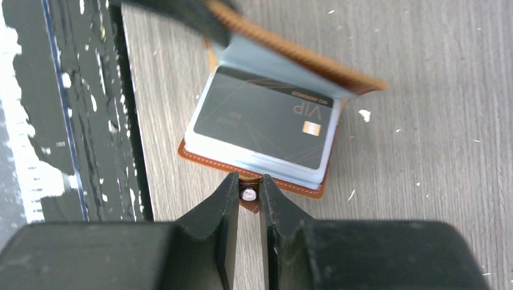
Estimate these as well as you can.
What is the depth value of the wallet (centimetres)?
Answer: about 14.0cm
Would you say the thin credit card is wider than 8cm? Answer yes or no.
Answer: no
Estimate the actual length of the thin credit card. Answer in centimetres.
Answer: about 8.1cm
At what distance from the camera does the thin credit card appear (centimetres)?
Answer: about 16.9cm
